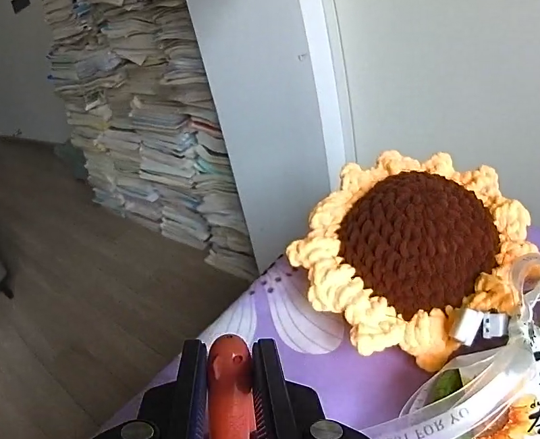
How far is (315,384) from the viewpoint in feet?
0.941

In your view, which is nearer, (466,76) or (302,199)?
(466,76)

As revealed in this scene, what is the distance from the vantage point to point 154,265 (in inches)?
49.92

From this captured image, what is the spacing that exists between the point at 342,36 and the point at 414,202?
0.406 meters

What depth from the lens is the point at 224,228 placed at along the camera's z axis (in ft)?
3.694

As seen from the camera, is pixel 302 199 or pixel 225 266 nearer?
pixel 302 199

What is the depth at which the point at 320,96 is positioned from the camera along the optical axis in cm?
63.0

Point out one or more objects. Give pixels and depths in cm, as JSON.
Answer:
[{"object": "orange pen", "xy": [229, 424], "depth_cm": 11.4}, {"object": "crocheted sunflower", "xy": [417, 248], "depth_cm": 28.3}]

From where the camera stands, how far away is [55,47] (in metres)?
1.172

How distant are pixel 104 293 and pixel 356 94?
3.133 feet

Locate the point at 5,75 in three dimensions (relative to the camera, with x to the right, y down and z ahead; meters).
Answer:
(-1.806, -1.043, 2.349)

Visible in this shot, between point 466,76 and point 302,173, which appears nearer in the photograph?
point 466,76

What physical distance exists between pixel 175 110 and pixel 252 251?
0.417 meters

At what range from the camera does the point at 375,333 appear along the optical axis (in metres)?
0.272

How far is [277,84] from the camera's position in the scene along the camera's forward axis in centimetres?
65.1

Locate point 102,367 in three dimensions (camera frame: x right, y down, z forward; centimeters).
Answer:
(-42.6, 38.1, 96.2)

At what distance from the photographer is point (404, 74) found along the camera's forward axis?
57.9cm

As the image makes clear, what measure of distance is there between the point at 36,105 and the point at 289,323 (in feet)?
8.466
